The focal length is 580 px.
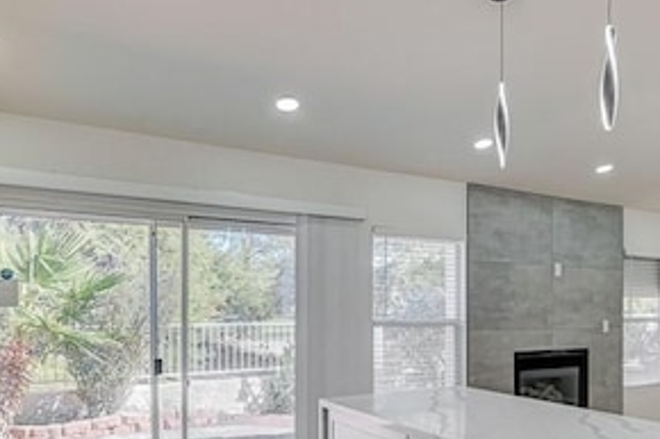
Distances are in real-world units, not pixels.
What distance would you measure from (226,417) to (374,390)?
1.20 meters

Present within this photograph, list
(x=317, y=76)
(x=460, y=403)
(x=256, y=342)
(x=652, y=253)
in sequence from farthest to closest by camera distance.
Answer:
1. (x=652, y=253)
2. (x=256, y=342)
3. (x=317, y=76)
4. (x=460, y=403)

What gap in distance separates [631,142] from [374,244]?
7.24 feet

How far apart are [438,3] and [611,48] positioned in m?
1.06

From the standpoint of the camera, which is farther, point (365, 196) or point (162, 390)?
point (365, 196)

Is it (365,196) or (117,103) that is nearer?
(117,103)

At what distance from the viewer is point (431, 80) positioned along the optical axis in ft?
11.5

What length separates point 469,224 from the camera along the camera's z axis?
5154 millimetres

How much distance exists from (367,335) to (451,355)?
0.98m

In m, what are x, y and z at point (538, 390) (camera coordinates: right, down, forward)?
(2.07, 1.68, 5.26)

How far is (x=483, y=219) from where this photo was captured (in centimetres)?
524

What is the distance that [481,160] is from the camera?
185 inches

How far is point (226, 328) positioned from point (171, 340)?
1.19 ft

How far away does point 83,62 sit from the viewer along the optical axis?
3243 mm

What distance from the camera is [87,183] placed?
3729 mm

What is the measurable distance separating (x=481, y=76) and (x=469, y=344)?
2448 millimetres

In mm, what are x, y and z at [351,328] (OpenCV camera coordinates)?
(191, 859, 4362)

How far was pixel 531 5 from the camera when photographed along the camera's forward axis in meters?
2.87

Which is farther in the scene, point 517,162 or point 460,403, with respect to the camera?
point 517,162

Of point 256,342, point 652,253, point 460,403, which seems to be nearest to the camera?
point 460,403

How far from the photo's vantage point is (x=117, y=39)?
307 centimetres

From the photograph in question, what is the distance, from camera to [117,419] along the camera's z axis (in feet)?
12.2

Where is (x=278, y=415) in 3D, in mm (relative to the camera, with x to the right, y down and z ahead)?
(-355, 1452, 4128)
